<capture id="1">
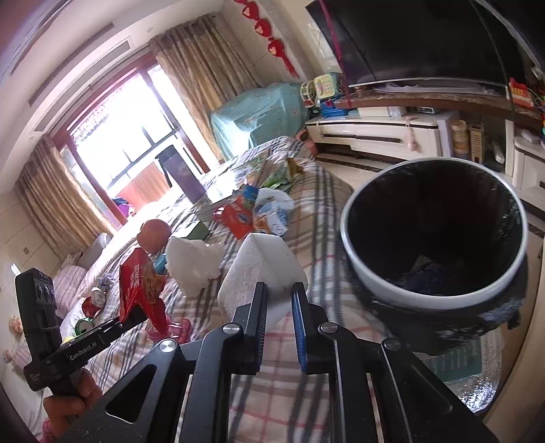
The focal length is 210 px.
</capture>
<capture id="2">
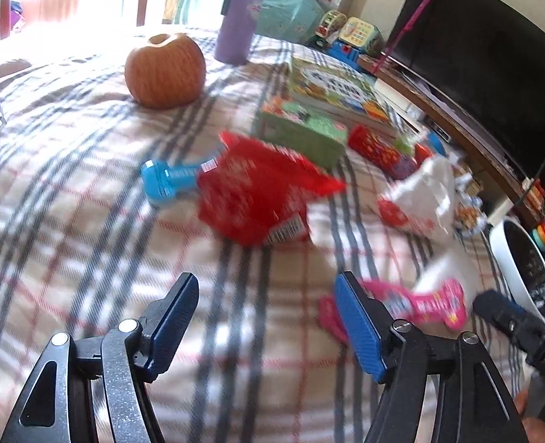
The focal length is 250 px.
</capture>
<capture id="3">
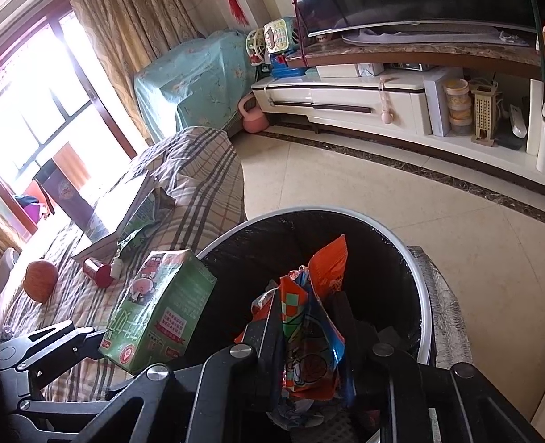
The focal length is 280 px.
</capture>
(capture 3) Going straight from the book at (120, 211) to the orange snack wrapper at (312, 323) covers 42.8cm.
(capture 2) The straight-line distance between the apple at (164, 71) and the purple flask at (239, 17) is 21.1cm.
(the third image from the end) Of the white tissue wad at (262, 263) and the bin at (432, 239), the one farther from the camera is the bin.
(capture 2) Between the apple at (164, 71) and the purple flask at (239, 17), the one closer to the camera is the apple.
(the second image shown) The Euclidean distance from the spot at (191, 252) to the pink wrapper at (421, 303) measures 14.8cm.
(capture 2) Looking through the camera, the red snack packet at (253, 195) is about 12.8cm away.
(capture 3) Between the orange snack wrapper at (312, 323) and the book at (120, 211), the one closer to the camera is the orange snack wrapper.
